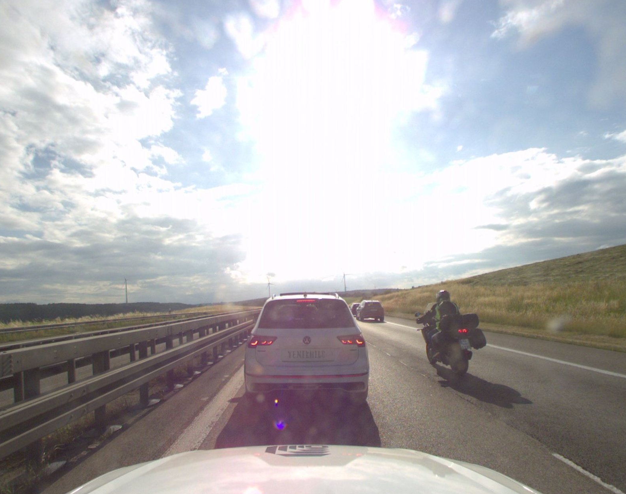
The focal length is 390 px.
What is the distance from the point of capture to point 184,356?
6875 millimetres

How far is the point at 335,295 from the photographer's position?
613cm

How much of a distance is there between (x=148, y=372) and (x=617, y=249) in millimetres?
86373

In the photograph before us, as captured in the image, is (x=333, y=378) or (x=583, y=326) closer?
(x=333, y=378)

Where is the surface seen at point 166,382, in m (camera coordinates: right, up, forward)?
(-3.16, -2.86, 7.77)

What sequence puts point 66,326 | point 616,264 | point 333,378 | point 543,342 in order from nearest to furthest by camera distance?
1. point 333,378
2. point 543,342
3. point 66,326
4. point 616,264

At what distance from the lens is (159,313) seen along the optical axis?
146 ft

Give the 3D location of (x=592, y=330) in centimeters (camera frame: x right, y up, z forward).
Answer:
(1177, -357, 1678)

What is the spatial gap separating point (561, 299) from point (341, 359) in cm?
3267

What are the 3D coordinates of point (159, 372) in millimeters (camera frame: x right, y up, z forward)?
(-2338, -1859, 5492)

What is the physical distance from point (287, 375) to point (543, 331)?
58.5ft

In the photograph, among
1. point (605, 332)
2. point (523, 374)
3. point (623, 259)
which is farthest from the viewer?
point (623, 259)

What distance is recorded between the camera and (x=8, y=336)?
19.8m

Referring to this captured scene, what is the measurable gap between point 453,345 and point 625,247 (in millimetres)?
83509

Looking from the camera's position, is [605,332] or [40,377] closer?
[40,377]

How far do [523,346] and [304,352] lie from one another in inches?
405

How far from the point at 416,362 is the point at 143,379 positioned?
6.60 meters

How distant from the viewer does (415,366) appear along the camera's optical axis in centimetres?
869

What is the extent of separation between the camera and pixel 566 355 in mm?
10601

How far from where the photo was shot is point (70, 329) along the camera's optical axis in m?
25.4

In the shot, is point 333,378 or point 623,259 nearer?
point 333,378

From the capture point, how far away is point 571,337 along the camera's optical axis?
626 inches

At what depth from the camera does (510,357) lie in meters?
10.1
